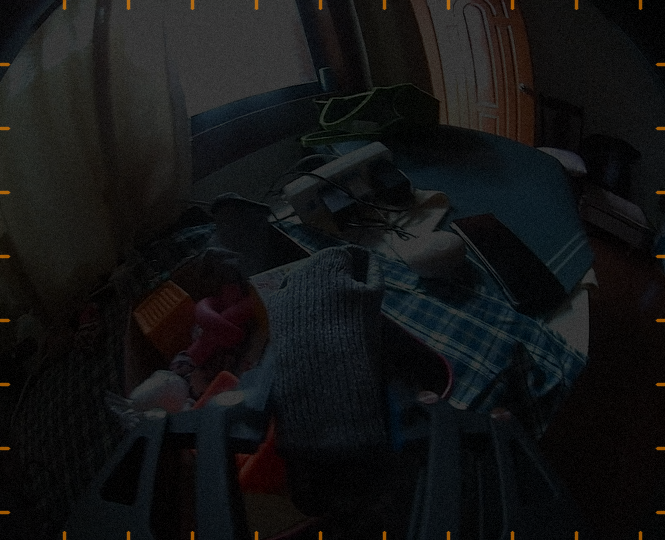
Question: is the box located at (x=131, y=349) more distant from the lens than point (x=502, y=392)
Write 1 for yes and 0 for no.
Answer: 1

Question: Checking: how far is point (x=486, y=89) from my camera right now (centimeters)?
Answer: 124.8 cm.

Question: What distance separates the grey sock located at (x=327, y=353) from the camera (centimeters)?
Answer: 8.9 cm.

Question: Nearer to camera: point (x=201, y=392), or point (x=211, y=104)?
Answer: Point (x=201, y=392).

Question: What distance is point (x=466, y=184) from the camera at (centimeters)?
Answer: 40.7 cm.

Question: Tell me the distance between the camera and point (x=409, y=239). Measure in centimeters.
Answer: 31.2 cm.

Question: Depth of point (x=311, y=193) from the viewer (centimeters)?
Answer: 38.3 cm.

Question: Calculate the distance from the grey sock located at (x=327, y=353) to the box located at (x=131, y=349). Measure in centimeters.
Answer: 18.7 cm.

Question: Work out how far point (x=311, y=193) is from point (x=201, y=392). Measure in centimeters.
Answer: 31.8 cm.

